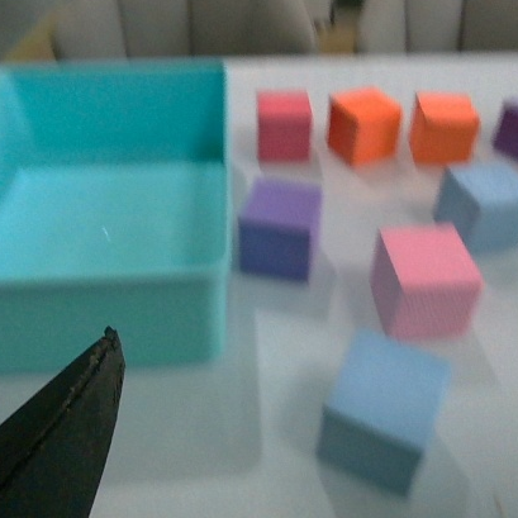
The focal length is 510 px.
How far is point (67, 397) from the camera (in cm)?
7.9
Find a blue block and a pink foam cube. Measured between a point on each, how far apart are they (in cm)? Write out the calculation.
Blue block: pixel (383, 407), depth ≈ 27.1 cm
Pink foam cube: pixel (284, 112), depth ≈ 53.1 cm
Gap across the image ≈ 22.0 cm
Depth gap = 53.1 − 27.1 = 26.0 cm
Distance = √(gap across the image² + depth gap²) = √(22.0² + 26.0²) = 34.1 cm
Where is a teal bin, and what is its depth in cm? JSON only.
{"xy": [104, 233], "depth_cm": 46.9}
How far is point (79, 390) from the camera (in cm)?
8.1
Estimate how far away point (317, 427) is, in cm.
32.6
